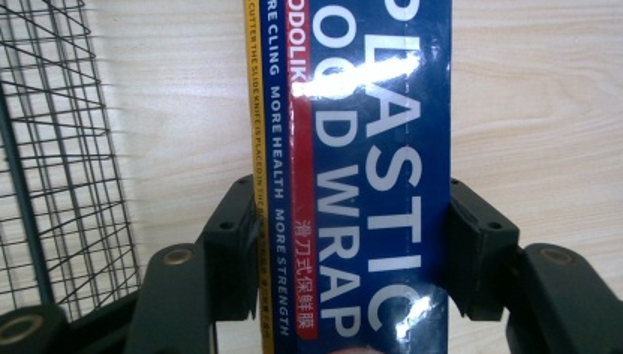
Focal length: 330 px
- For this image, determine the depth of the point at (381, 243). (Unit: mm) No need to be exact. Tell me briefly.
- The camera is 77 millimeters from the point at (381, 243).
- Is it more than 200 millimeters from the camera to the point at (354, 333)? Yes or no?
- No
- How much extra depth does the point at (222, 21) have over the point at (366, 189), in mm? No need to be exact. Tell me briefly.
- My estimate is 107 millimeters.
- Find the distance between the point at (580, 116) and the camera. (Unit: mm) No need to be exact. Tell me briefly.
- The point at (580, 116) sits about 225 millimeters away.
- Give me the range from the camera to the point at (523, 74). (Unit: mm) No need to be exact. Tell me briefly.
- About 215 millimeters.
- how far is the point at (222, 21) from the point at (381, 243) in real life
(Unit: mm) No need to be exact. Tell me briefly.
- Roughly 163 millimeters.
- Guess how far the point at (577, 174) is from the lens. (Unit: mm) No need to be exact. Tell me briefly.
- 230 millimeters or so.
